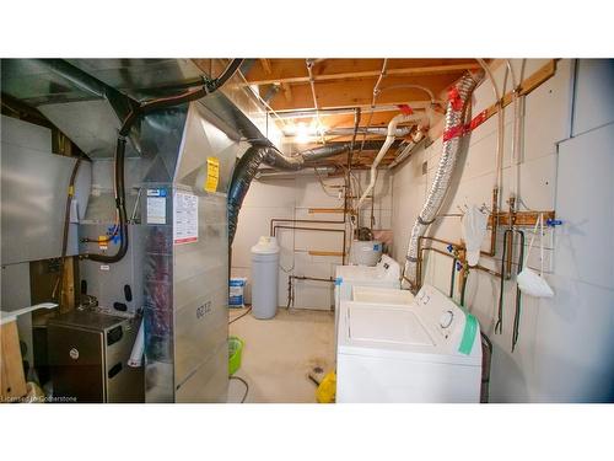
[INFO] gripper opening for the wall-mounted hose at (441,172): 0.1 metres
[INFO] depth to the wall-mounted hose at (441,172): 1.7 metres
